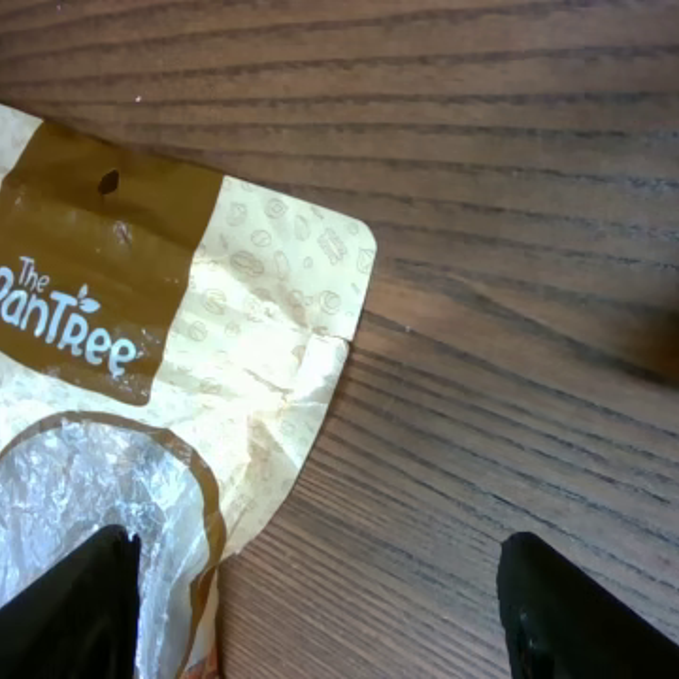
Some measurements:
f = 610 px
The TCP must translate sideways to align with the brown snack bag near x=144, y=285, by 5.0 cm left.
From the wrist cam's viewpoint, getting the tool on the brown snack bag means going up.
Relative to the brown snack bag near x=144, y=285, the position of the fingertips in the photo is lower.
